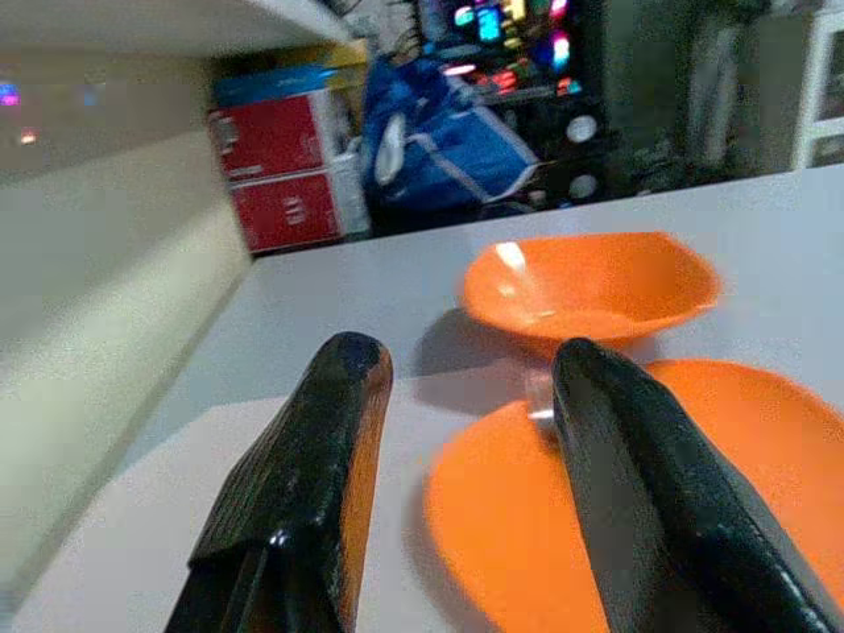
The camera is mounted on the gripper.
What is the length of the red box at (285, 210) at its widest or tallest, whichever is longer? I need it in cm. It measures roughly 14.3 cm.
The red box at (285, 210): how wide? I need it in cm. It's about 10.1 cm across.
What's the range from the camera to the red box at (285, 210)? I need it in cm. 80.7 cm.
